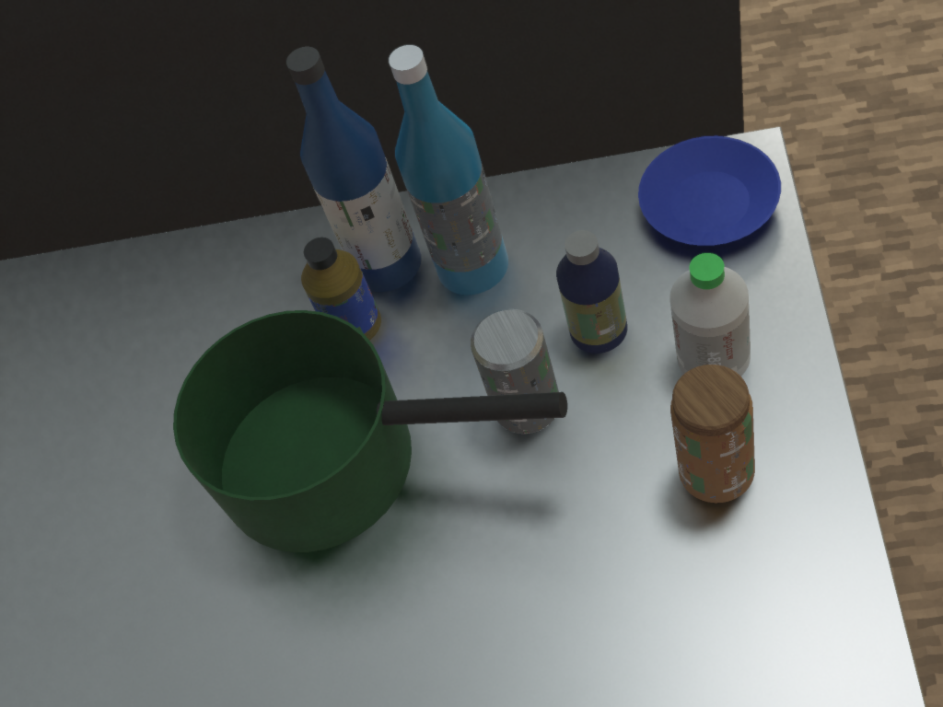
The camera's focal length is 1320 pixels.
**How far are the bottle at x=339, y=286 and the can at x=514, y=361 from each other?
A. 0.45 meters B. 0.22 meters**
B.

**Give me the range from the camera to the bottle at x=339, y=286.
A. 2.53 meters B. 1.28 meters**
B.

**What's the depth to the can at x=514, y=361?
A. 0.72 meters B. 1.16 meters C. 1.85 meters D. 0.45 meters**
B.

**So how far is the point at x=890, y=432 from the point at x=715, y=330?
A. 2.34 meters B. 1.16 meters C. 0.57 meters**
B.

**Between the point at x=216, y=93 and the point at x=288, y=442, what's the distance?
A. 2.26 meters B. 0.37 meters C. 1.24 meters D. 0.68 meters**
D.

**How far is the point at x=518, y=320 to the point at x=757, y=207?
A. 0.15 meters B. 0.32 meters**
B.

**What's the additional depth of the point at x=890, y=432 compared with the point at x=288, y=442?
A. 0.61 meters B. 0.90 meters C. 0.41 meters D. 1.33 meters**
B.

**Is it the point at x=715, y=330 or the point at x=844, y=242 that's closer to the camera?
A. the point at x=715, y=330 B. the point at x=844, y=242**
A.

